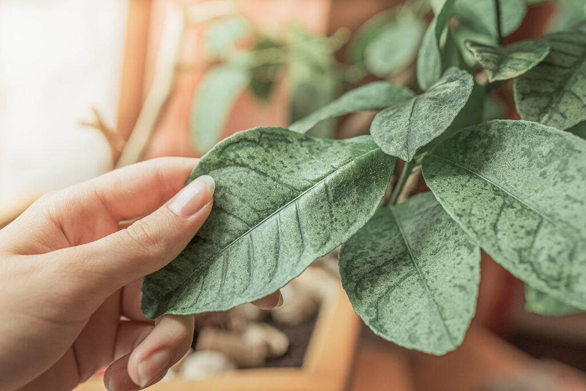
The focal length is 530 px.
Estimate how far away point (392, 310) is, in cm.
11.7
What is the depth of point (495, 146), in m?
0.126
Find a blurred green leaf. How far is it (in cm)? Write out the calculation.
Pixel: (357, 102)
Edges: (289, 126), (410, 90)
Apparent span = √((410 - 289)² + (126 - 90)²) = 126 px
True span ≈ 3.9 cm
Distance = focal length · true span / apparent span = 530 · 3.9 / 126 = 16.4 cm
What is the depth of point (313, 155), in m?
0.135
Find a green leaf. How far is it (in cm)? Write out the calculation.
Pixel: (269, 217)
Edges: (144, 312), (371, 139)
Apparent span = √((371 - 144)² + (312 - 139)²) = 285 px
True span ≈ 7.0 cm
Distance = focal length · true span / apparent span = 530 · 7.0 / 285 = 13.0 cm
